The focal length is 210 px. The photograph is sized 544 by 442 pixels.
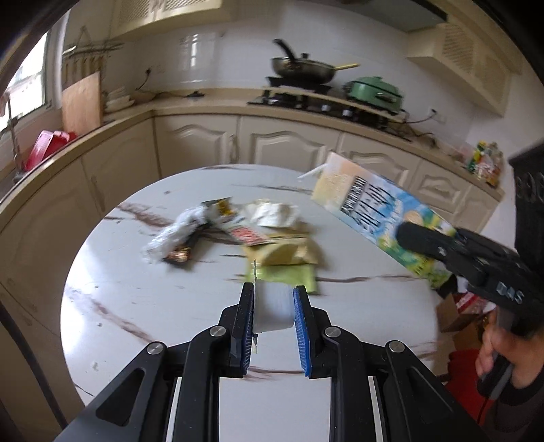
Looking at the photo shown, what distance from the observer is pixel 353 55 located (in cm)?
94.6

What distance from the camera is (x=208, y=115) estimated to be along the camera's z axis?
2.736ft

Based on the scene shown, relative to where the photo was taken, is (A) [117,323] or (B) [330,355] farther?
(A) [117,323]

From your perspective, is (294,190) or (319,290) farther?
(294,190)

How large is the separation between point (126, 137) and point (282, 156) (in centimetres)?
69.9

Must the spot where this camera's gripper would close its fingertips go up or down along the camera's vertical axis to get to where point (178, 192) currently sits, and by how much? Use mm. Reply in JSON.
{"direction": "up", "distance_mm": 112}

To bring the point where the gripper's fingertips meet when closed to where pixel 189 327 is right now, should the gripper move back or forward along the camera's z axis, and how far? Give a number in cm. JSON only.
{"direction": "forward", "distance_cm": 9.4}

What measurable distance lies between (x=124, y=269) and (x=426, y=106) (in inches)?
68.53

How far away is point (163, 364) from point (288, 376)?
0.19 metres

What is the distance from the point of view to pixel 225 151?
0.94 metres

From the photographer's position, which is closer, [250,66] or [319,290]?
[319,290]

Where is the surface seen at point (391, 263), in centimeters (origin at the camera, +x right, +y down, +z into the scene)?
(20.4, 6.0, 33.8)

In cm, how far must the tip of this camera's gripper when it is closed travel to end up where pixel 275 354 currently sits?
13.6

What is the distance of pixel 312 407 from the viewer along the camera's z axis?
171 millimetres

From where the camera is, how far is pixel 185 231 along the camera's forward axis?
12.75 inches

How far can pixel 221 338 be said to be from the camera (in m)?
0.07

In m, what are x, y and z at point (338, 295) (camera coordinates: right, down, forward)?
(0.087, 0.092, 0.283)

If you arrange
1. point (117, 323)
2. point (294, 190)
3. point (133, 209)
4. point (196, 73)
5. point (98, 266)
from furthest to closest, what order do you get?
point (196, 73), point (294, 190), point (133, 209), point (98, 266), point (117, 323)

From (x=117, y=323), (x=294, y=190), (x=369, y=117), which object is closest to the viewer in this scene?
(x=117, y=323)

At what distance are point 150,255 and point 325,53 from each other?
1407 mm

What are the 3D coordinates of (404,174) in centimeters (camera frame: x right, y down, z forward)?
(61.6, -26.3, 88.3)

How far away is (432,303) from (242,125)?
2.988ft

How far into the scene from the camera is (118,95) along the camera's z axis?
32.81 inches

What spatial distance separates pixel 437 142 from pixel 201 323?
1.64 m

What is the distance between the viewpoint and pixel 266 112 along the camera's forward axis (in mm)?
807

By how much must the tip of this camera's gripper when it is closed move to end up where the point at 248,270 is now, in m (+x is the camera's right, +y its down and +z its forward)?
(-0.039, 0.024, 0.170)

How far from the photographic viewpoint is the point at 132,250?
11.50 inches
